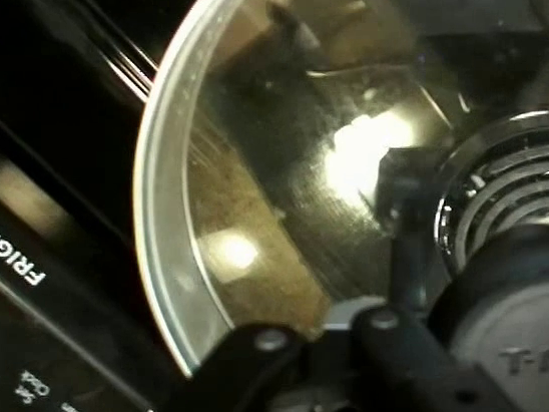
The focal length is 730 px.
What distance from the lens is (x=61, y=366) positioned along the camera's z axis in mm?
357

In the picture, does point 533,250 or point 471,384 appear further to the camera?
point 533,250

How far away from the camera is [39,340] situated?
1.169ft

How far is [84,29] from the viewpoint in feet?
1.559

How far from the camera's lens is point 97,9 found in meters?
0.478

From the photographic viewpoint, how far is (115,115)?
485mm

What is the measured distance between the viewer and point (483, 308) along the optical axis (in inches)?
5.29

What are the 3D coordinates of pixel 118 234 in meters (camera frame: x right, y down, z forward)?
(-0.085, 0.016, 0.437)

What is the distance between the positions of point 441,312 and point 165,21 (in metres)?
0.365

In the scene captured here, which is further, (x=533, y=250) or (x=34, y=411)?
(x=34, y=411)

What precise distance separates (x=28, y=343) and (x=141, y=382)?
0.177ft

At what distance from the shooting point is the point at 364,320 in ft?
0.403

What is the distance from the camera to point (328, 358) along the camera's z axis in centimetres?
12.2

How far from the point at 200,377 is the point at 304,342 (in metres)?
0.018

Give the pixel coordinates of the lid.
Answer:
(525, 72)

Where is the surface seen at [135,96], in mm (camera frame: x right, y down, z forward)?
(-84, -68, 483)

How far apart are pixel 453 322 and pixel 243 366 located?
4.6 cm
